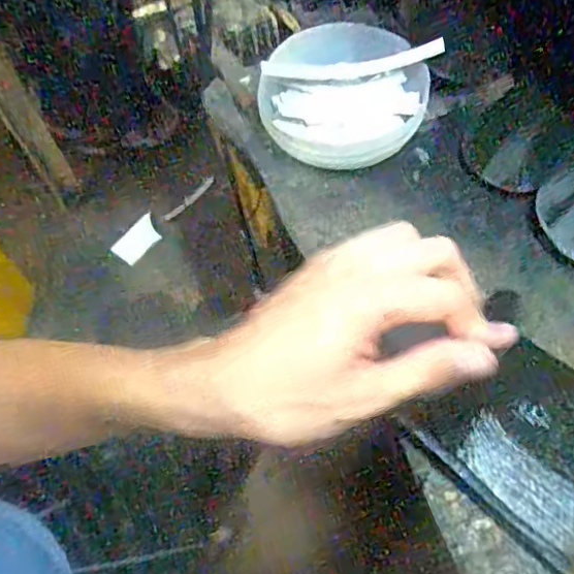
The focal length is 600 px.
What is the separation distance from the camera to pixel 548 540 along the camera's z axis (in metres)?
0.364

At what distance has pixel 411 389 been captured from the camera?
0.272 m

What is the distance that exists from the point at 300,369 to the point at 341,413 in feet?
0.090

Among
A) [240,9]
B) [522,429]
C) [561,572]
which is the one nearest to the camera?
[561,572]

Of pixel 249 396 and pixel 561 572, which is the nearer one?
pixel 249 396

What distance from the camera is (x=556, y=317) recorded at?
18.93 inches

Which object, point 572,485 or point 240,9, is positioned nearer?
point 572,485

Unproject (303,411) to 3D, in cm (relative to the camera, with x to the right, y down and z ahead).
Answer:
(0.8, 5.5, 26.6)

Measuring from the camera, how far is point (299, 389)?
0.262m

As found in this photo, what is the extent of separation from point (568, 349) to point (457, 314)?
248mm

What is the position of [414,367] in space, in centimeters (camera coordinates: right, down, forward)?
(5.9, 3.7, 27.3)

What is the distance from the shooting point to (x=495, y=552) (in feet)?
1.265

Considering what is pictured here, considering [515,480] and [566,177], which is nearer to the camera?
[515,480]

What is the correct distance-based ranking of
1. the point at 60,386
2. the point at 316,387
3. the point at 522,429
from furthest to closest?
the point at 522,429, the point at 60,386, the point at 316,387

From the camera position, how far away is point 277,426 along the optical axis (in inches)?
10.68

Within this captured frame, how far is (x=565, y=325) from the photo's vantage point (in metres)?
0.477

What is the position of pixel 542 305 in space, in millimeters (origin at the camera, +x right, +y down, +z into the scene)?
(214, 15, 487)

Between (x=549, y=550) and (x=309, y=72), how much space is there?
439 millimetres

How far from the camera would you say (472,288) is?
0.932 feet

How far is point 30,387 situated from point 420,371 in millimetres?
201

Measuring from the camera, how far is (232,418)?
0.897 feet

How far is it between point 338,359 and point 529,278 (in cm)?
29.6

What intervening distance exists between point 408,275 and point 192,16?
0.516 m
